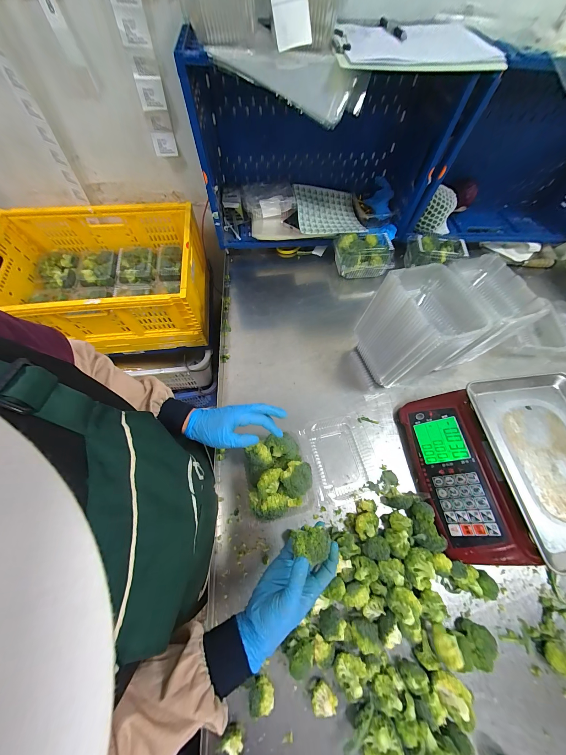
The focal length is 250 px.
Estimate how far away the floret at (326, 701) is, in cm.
40.7
